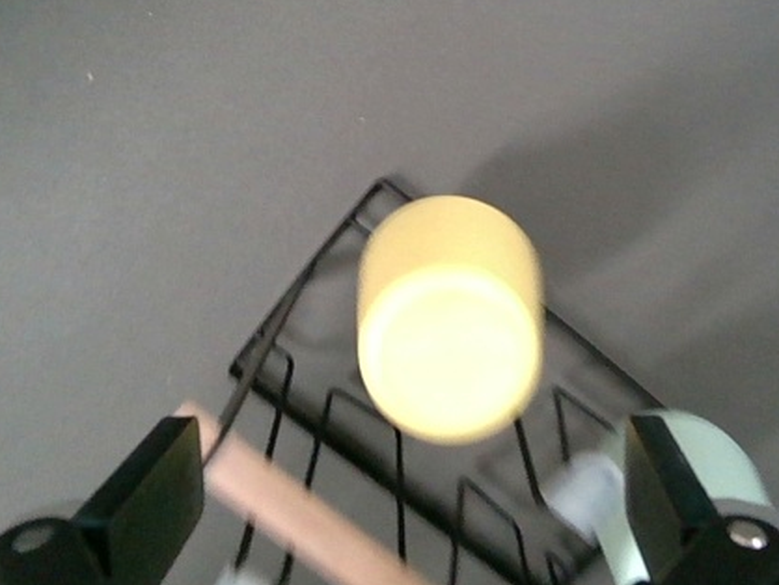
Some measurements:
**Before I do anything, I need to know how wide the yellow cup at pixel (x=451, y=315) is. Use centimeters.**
5.8 cm

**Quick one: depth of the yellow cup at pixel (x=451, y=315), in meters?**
0.218 m

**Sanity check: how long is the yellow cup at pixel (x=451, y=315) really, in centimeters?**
8.9 cm

